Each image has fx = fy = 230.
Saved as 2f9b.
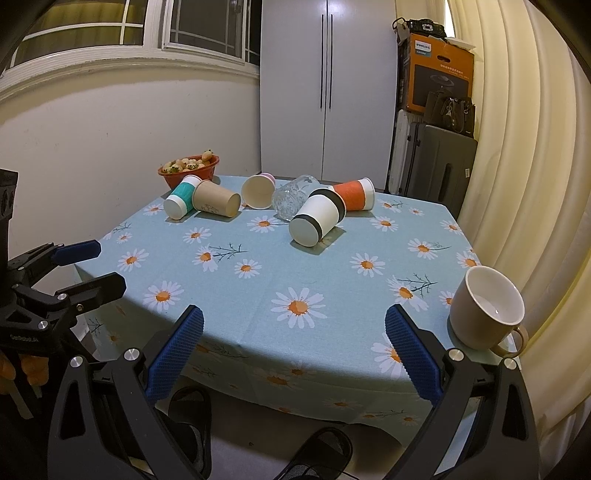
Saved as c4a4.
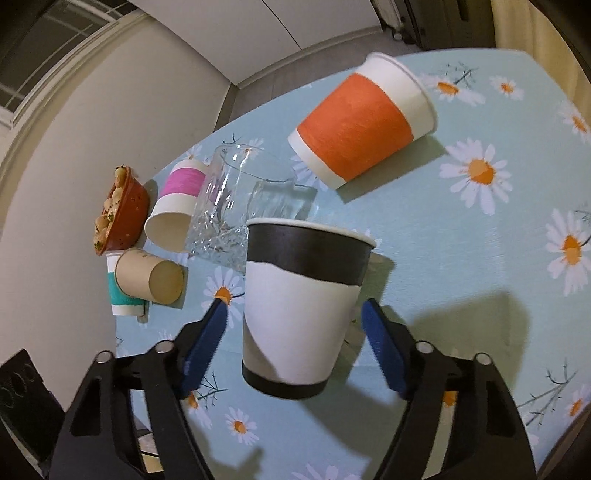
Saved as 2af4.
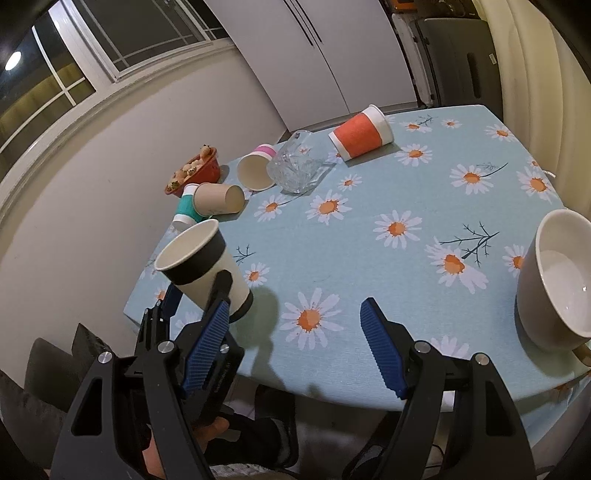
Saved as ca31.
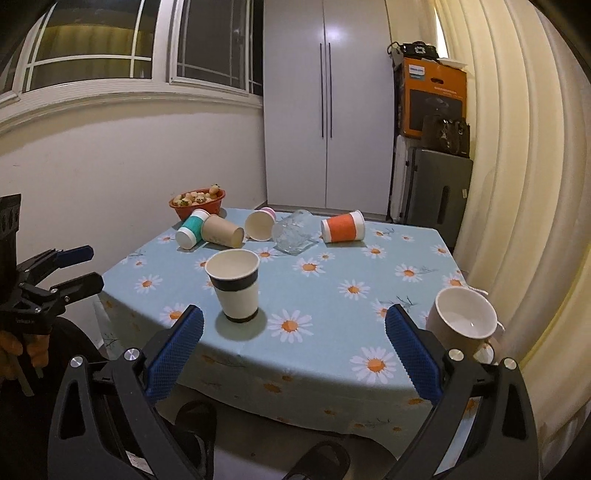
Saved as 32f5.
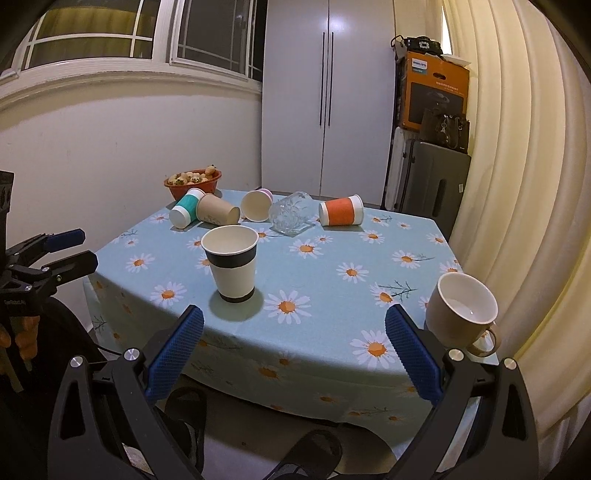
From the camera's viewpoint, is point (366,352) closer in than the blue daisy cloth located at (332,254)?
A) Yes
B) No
A) Yes
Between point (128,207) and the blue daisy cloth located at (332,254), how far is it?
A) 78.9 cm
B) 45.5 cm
A) 78.9 cm
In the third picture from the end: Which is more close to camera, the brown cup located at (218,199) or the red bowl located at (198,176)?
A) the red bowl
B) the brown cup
B) the brown cup
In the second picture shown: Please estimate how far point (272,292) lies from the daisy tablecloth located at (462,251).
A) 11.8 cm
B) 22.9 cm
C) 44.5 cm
A) 11.8 cm
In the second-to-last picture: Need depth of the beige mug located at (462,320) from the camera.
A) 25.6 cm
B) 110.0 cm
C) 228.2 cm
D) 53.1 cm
A) 25.6 cm
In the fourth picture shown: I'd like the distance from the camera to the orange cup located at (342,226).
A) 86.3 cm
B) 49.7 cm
B) 49.7 cm
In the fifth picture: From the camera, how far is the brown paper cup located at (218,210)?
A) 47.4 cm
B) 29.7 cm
A) 47.4 cm
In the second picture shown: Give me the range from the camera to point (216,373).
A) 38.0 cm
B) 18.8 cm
B) 18.8 cm
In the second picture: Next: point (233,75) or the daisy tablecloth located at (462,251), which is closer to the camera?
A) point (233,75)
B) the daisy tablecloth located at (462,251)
B) the daisy tablecloth located at (462,251)
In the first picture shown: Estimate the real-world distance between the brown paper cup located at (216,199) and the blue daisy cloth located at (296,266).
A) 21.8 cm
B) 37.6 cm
A) 21.8 cm
